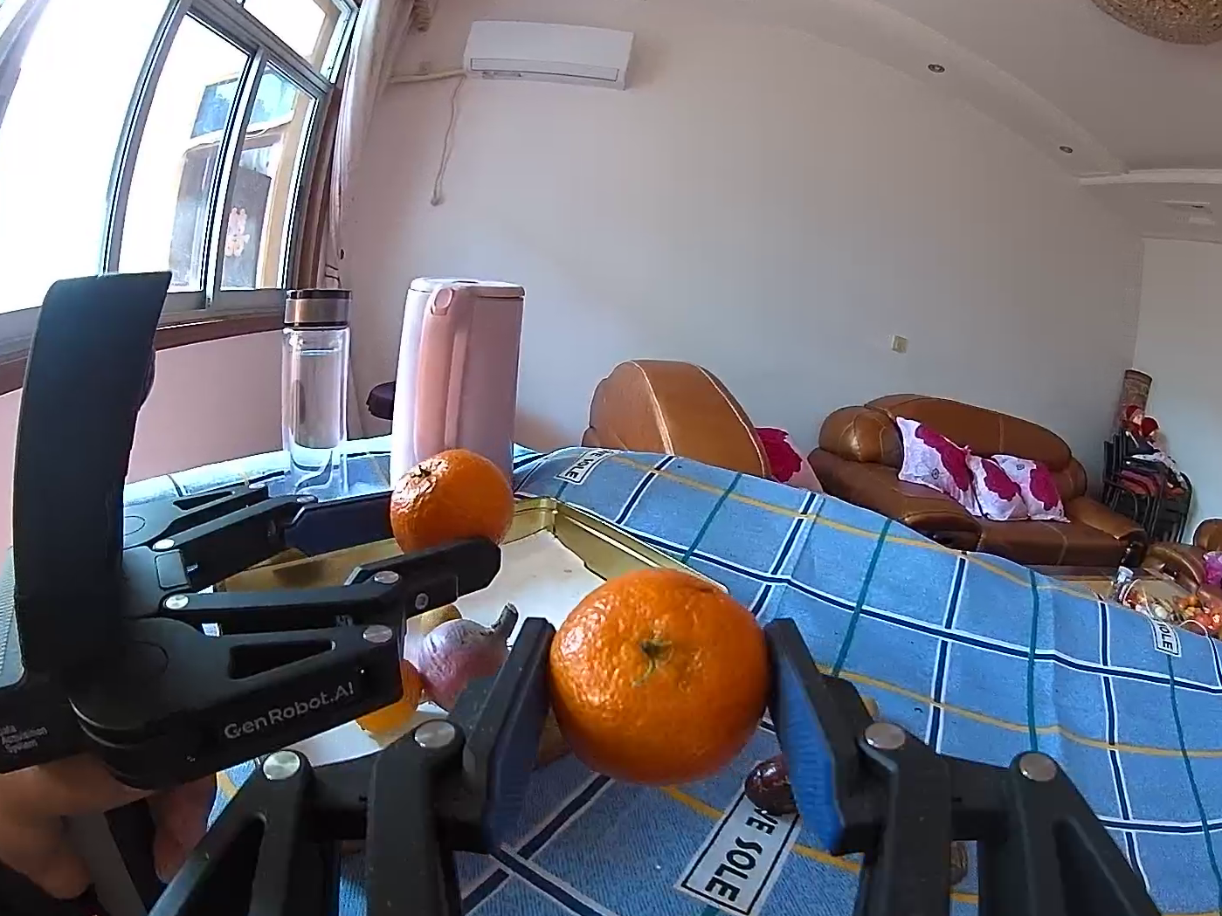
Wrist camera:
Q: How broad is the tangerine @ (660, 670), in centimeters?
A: about 4 cm
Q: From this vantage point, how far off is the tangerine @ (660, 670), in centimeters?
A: about 9 cm
